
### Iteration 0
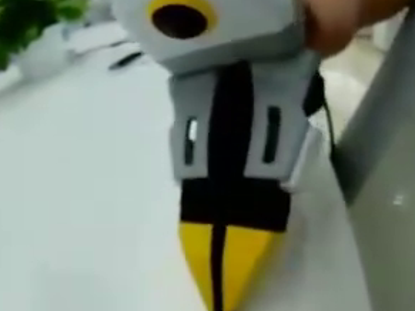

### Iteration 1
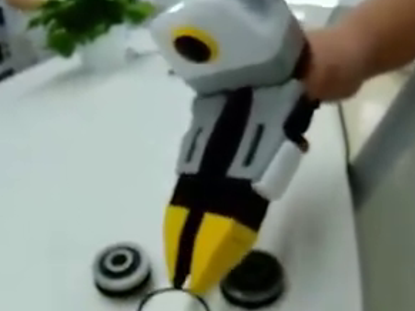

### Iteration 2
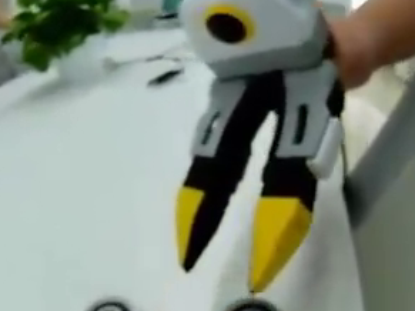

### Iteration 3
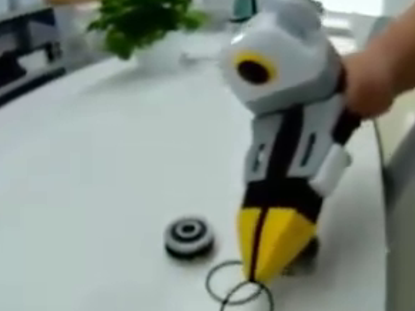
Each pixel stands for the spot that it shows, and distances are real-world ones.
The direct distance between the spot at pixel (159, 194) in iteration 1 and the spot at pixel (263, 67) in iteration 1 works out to 17 cm.
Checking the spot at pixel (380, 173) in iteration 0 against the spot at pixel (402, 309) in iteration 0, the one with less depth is the spot at pixel (402, 309) in iteration 0.
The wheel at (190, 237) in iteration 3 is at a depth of 24 cm.
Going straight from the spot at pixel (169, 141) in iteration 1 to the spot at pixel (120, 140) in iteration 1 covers 7 cm.
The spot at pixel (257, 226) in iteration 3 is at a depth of 19 cm.
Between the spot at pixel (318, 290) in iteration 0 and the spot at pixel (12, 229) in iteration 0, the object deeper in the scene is the spot at pixel (12, 229) in iteration 0.
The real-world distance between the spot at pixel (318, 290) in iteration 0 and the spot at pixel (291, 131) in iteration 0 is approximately 9 cm.
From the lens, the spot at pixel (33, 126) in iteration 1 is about 50 cm away.
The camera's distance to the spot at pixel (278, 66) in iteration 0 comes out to 13 cm.
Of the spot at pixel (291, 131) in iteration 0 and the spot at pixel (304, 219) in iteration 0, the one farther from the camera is the spot at pixel (304, 219) in iteration 0.
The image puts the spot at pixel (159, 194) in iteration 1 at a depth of 29 cm.
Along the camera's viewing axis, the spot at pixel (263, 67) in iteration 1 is 16 cm out.
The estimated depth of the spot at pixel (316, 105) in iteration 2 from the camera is 15 cm.
